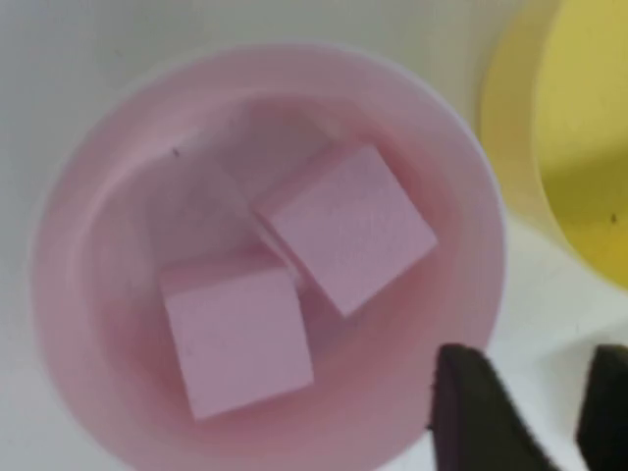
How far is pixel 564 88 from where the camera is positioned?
21.8 centimetres

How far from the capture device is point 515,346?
8.76 inches

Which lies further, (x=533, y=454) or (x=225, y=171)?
(x=225, y=171)

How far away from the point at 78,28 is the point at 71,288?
7.1 cm

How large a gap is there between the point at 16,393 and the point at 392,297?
0.120m

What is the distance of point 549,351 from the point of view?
227mm

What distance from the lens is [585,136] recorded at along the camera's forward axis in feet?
0.735

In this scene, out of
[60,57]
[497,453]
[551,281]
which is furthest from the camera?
[551,281]

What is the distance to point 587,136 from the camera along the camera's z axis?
0.735ft

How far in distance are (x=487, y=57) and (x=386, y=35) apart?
0.130 feet

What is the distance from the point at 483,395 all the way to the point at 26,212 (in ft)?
0.428

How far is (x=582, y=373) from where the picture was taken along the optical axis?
0.234 meters

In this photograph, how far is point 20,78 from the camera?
15.7 cm

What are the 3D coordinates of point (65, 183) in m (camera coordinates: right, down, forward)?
(-0.066, -0.018, 0.161)

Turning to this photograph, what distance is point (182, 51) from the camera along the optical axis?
0.171 metres

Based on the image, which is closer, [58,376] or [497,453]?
[497,453]

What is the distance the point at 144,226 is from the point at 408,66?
0.328 feet

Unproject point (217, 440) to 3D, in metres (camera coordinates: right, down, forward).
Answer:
(-0.029, 0.060, 0.189)

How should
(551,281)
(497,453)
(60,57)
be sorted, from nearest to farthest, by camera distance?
1. (497,453)
2. (60,57)
3. (551,281)

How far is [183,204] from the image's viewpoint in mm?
182

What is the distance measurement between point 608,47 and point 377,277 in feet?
0.421

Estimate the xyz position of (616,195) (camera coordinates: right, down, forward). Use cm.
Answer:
(11.7, -2.0, 23.0)

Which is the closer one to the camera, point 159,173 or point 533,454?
point 533,454
